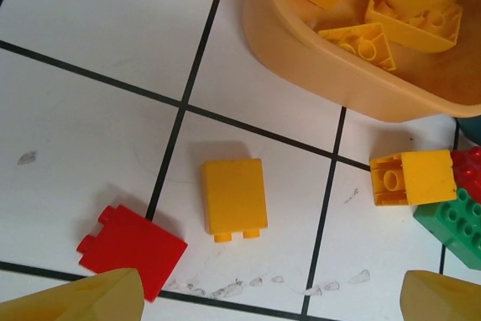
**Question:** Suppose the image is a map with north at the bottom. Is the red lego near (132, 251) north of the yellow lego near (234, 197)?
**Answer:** yes

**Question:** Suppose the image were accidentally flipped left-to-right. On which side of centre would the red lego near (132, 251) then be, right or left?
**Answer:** right

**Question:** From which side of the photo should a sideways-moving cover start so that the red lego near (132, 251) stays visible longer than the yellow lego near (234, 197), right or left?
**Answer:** right

